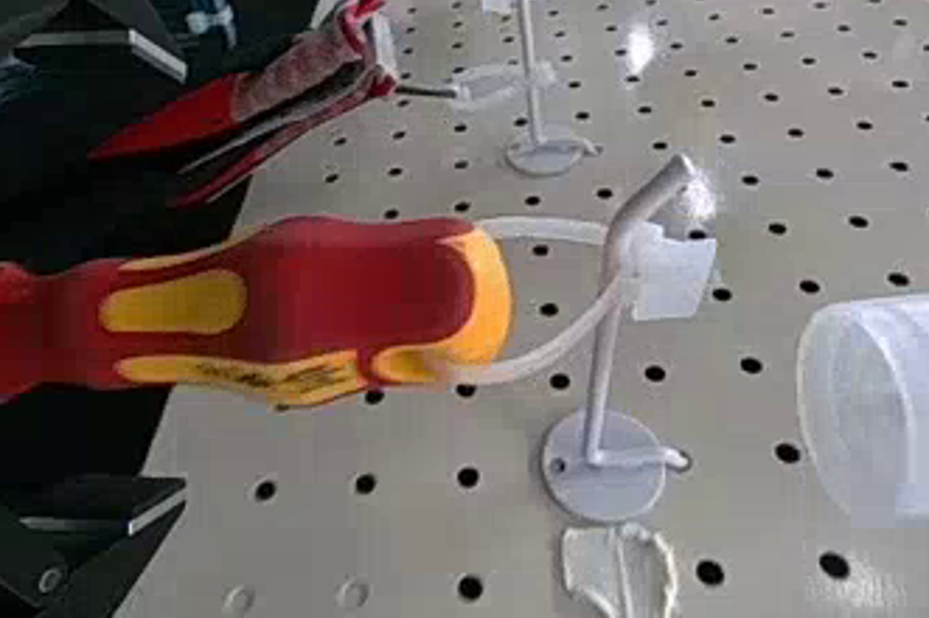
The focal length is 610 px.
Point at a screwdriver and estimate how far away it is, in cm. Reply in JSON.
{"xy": [301, 316], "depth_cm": 9.2}
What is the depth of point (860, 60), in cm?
29.4
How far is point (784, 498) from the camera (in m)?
0.155
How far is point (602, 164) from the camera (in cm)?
25.8
